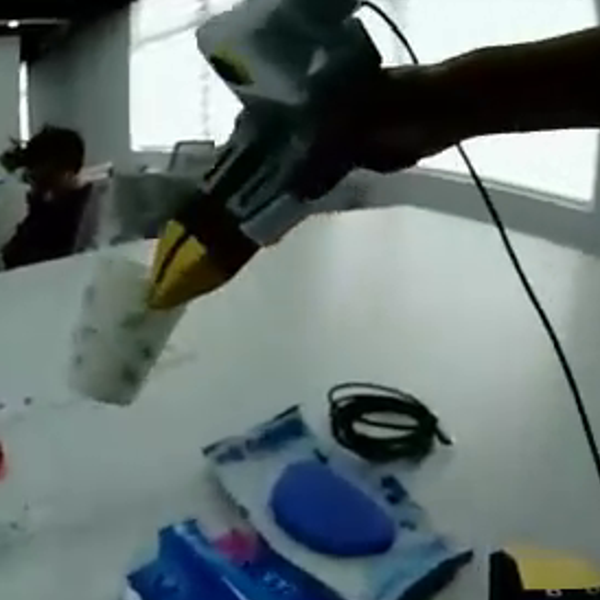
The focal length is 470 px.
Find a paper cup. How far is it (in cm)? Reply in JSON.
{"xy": [119, 340], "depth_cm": 26.8}
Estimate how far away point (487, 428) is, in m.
0.443
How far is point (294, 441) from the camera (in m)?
0.415
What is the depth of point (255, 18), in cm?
18.7
